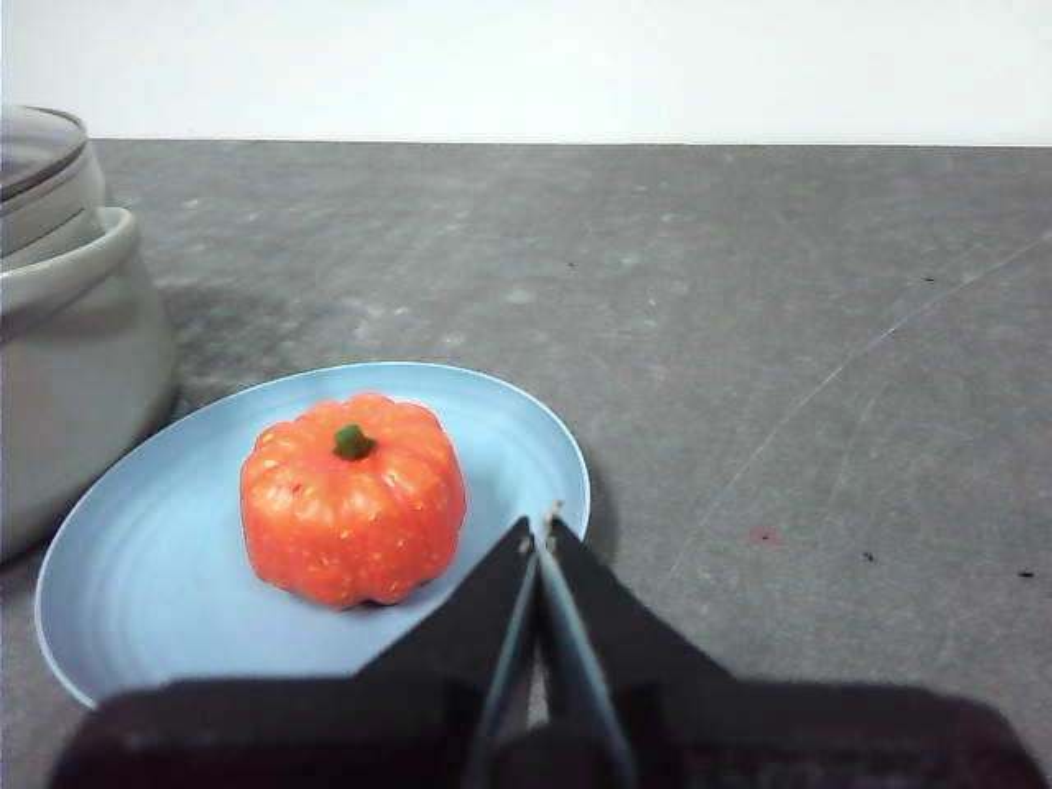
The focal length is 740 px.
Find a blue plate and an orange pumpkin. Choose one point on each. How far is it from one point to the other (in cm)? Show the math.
Blue plate: pixel (152, 599), depth ≈ 27.5 cm
Orange pumpkin: pixel (352, 485), depth ≈ 24.2 cm
Gap across the image ≈ 9.4 cm
Depth gap = 27.5 − 24.2 = 3.3 cm
Total distance = √(gap across the image² + depth gap²) = √(9.4² + 3.3²) = 10.0 cm
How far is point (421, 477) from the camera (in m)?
0.249
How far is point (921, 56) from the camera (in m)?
0.640
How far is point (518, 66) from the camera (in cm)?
73.1
